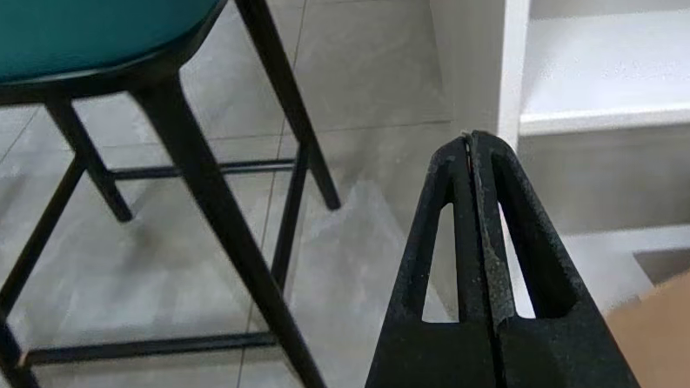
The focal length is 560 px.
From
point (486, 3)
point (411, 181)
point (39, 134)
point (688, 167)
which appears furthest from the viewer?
point (39, 134)

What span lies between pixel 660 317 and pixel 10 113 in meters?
1.455

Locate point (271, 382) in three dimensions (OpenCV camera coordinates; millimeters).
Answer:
(-102, 272, 842)

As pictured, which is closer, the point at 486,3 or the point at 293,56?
the point at 486,3

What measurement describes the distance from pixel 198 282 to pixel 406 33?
84.6 cm

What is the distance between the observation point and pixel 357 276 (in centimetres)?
94.8

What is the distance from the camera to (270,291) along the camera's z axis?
679 millimetres

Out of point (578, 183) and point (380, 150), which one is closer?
point (578, 183)

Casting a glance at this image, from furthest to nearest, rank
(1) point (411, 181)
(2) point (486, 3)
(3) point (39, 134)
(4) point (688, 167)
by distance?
(3) point (39, 134)
(1) point (411, 181)
(4) point (688, 167)
(2) point (486, 3)

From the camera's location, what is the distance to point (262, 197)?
111.4 centimetres

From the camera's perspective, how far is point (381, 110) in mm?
1252

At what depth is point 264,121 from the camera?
128.8 cm

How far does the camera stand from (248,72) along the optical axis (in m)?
1.435

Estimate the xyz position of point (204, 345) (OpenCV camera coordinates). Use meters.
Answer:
(-0.173, 0.191, 0.746)

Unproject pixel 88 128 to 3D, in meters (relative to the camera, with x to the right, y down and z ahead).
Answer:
(-0.576, -0.151, 1.359)

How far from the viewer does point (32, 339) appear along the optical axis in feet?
3.164

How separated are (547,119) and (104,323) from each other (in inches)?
31.23

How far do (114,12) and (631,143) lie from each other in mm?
808

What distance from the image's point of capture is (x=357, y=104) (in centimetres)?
128.1

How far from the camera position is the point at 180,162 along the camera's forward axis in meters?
0.562

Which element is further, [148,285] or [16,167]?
[16,167]

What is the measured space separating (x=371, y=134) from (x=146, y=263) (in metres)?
0.496

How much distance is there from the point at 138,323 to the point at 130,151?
0.455 m
